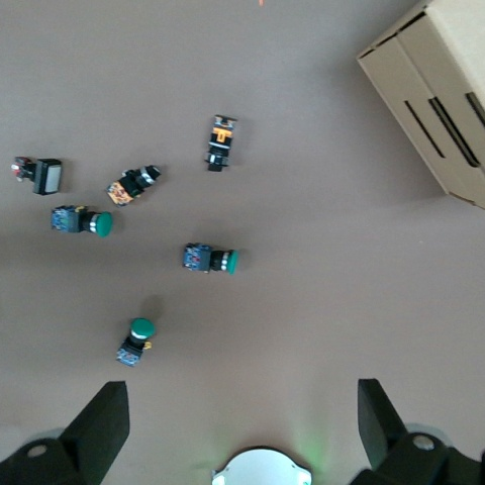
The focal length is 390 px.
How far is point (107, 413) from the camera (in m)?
0.13
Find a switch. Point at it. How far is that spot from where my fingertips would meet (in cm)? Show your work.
Where the fingertips would meet: pixel (243, 386), depth ≈ 16.4 cm
Switch: pixel (47, 176), depth ≈ 55.3 cm
Ahead = object depth − fingertip depth = 55.3 − 16.4 = 38.9 cm
Right of the fingertips ≈ -30.4 cm
Down from the fingertips ≈ -15.6 cm
Straight-line distance = √(ahead² + right² + down²) = √(38.9² + (-30.4)² + (-15.6)²) = 51.8 cm
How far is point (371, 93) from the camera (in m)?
0.55
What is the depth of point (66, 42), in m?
0.53
